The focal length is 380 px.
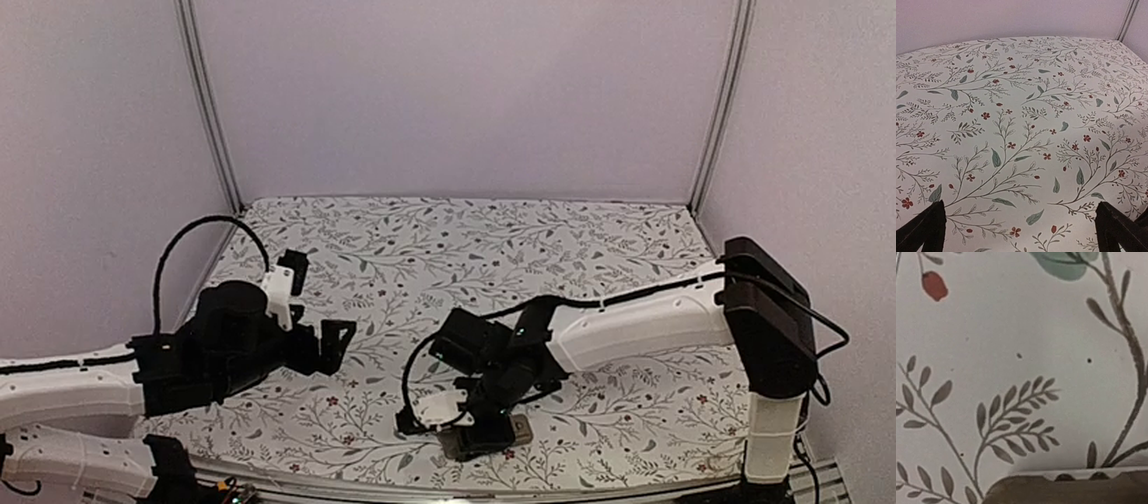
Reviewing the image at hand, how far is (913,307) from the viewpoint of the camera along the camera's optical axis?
9.8 centimetres

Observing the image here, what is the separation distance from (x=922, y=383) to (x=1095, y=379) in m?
0.05

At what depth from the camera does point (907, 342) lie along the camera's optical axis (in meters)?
0.10

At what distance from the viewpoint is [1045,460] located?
98 millimetres

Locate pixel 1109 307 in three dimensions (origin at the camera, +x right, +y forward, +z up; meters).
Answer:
(0.022, 0.091, 0.018)

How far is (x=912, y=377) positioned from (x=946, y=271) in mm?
29

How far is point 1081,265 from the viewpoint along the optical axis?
0.09 metres

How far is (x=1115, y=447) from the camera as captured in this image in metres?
0.10

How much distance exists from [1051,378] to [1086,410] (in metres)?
0.01

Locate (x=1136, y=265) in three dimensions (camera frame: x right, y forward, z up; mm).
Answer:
(28, 88, 28)

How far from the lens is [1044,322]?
0.09 metres

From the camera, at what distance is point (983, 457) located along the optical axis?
101 mm

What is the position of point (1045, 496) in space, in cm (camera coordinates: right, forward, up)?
(0.4, 7.8, -2.5)

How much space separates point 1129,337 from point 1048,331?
0.02 meters

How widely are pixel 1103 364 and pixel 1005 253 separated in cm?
3.7

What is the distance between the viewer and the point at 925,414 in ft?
0.33

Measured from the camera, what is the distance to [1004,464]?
10.0cm
